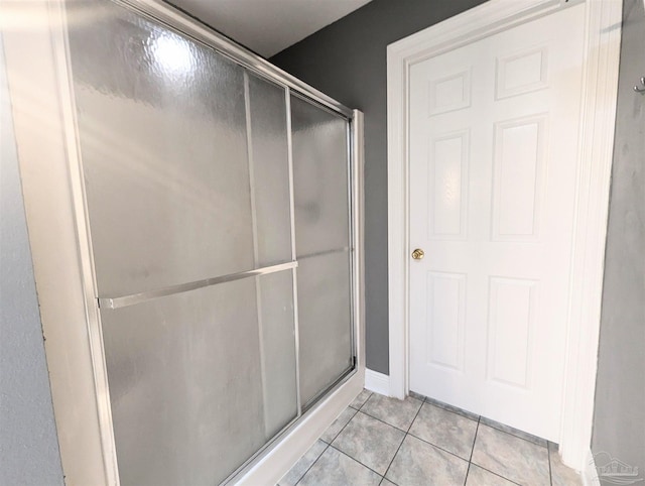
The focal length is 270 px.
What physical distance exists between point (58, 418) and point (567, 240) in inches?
74.7

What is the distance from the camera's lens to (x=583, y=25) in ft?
3.76

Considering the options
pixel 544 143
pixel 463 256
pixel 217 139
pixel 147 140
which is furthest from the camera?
pixel 463 256

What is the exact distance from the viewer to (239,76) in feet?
3.50

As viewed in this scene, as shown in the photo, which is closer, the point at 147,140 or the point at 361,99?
the point at 147,140

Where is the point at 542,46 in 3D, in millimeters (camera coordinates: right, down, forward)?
(996, -886, 1241)

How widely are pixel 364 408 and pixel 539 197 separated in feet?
4.91

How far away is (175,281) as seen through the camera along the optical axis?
91 cm

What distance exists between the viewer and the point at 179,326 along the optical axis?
0.93 metres

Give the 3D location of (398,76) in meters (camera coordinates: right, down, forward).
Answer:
(0.43, -0.95, 1.56)

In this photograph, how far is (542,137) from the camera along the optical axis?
50.2 inches

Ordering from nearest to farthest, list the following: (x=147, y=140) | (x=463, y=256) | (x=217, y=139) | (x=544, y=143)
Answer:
(x=147, y=140), (x=217, y=139), (x=544, y=143), (x=463, y=256)

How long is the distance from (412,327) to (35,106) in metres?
1.85

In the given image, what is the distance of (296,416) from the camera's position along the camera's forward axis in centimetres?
138

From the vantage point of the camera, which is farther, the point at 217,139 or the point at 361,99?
the point at 361,99

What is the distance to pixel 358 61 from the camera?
171 cm

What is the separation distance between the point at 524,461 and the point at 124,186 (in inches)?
77.2

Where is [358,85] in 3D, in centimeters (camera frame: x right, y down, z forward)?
(23, -99, 173)

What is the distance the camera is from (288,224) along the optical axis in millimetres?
1322

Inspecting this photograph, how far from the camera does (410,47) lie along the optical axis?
1504 mm

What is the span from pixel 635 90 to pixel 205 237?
1.47 meters

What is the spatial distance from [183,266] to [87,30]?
67 cm

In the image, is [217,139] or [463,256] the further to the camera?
[463,256]
